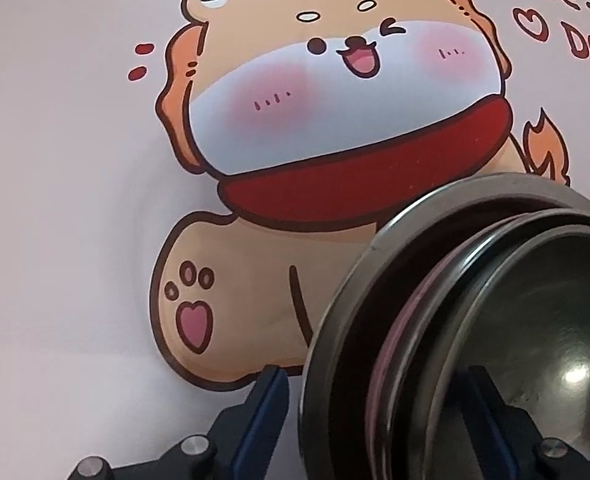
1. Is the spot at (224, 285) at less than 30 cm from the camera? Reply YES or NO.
YES.
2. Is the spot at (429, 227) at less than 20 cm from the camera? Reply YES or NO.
YES.
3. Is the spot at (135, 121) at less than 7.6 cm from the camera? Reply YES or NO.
NO.
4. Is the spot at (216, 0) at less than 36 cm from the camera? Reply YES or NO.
YES.
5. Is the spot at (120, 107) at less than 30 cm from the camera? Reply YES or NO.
YES.
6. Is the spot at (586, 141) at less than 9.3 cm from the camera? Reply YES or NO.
NO.
